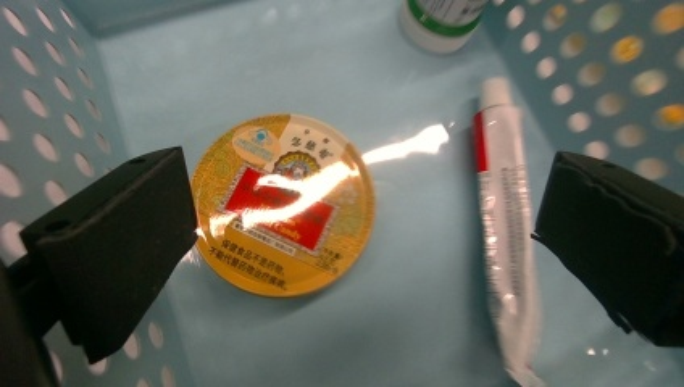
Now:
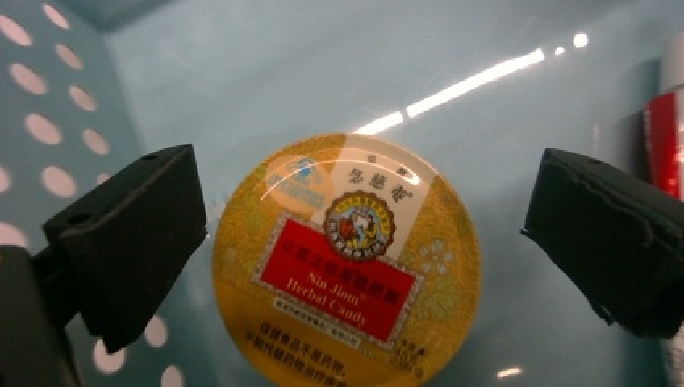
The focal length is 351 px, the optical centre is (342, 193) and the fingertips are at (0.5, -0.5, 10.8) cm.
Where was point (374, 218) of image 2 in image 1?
[307, 168]
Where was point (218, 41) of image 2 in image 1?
[193, 55]
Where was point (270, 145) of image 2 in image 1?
[236, 120]
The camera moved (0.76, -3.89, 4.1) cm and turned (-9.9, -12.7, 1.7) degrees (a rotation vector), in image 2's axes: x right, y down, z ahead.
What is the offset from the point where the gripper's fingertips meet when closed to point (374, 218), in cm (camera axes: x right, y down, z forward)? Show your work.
Match in image 1: (307, 168)
Lens distortion: small
Corrected for the turn = (307, 168) rotated by (9.9, 12.7, -1.7) degrees = (384, 105)
Shift in y = 105 − 218 = -113 px
Pixels from centre = 105 − 193 = -88 px
Depth = (focal length × move down − pixels from centre × move ahead) ÷ shift = (351 × (-3.89) − (-88) × 4.1) ÷ (-113) = (-1365.39 − (-360.8)) ÷ (-113) = -1004.59 ÷ (-113) = 8.9 cm
Right of the camera = (x − centre x) × depth ÷ focal length = (374 − 342) × 8.9 ÷ 351 = 0.8 cm
Down from the camera = (y − centre y) × depth ÷ focal length = (218 − 193) × 8.9 ÷ 351 = 0.6 cm
From the fingertips = (right, down, depth) − fingertips = (0.8, 0.6, 8.9) − (0.5, -0.5, 10.8) = (0.3, 1.1, -1.9) cm
Would the fingertips close on that exact spot? yes
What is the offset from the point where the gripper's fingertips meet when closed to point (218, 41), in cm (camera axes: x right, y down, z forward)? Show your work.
Match in image 1: (193, 55)
Lens distortion: small
Corrected for the turn = (193, 55) rotated by (9.9, 12.7, -1.7) degrees = (265, -5)
Shift in x = 265 − 218 = 47 px
Pixels from centre = 265 − 342 = -77 px
Depth = (focal length × move right − pixels from centre × move ahead) ÷ shift = (351 × 0.76 − (-77) × 4.1) ÷ 47 = (266.76 − (-315.7)) ÷ 47 = 582.46 ÷ 47 = 12.4 cm
Right of the camera = (x − centre x) × depth ÷ focal length = (218 − 342) × 12.4 ÷ 351 = -4.4 cm
Down from the camera = (y − centre y) × depth ÷ focal length = (41 − 193) × 12.4 ÷ 351 = -5.4 cm
From the fingertips = (right, down, depth) − fingertips = (-4.4, -5.4, 12.4) − (0.5, -0.5, 10.8) = (-4.9, -4.9, 1.6) cm
Would the fingertips close on that exact spot? no
